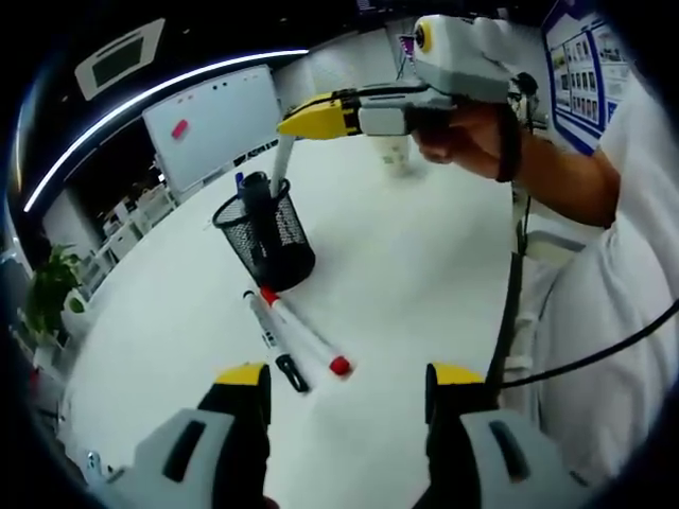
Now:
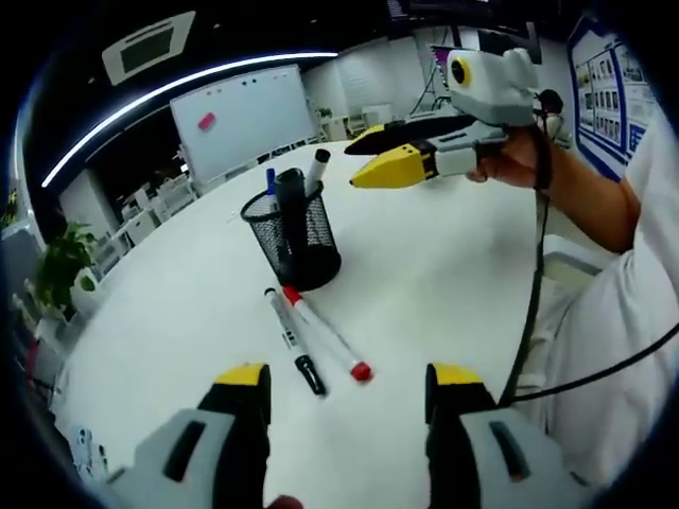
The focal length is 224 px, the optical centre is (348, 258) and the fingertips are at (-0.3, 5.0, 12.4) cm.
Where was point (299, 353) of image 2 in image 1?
[279, 352]
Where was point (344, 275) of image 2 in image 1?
[319, 271]
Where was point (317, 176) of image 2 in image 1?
[282, 175]
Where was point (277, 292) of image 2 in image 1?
[255, 294]
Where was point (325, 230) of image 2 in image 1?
[297, 229]
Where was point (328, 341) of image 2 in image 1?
[307, 339]
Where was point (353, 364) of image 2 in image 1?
[332, 359]
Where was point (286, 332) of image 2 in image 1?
[266, 333]
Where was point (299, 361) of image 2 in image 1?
[279, 360]
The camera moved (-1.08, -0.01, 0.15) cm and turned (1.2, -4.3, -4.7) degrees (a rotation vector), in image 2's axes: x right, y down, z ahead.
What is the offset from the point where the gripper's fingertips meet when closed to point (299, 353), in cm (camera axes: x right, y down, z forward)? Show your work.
In image 1: (279, 352)
Lens distortion: too large to triangulate
Estimated depth ≈ 16.8 cm
Right of the camera ≈ -4.0 cm
Down from the camera ≈ 7.7 cm
From the fingertips = (right, down, depth) - fingertips = (-4.0, 7.7, 16.8) - (-0.3, 5.0, 12.4) = (-3.7, 2.7, 4.4) cm
Between the fingers? no
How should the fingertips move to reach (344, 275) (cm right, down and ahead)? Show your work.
In image 1: (319, 271)
Lens distortion: small
Corrected for the turn = (319, 271) rotated by (-1.2, 4.3, 4.7) degrees = (335, 274)
Shift in x = 335 - 344 = -9 px, too small to triangulate
Estimated depth ≈ 24.9 cm
Right of the camera = (x - centre x) * depth / focal length = (344 - 348) * 24.9 / 224 = -0.4 cm
Down from the camera = (y - centre y) * depth / focal length = (275 - 258) * 24.9 / 224 = 1.9 cm
From the fingertips = (right, down, depth) - fingertips = (-0.4, 1.9, 24.9) - (-0.3, 5.0, 12.4) = (-0.1, -3.1, 12.5) cm
Between the fingers? no
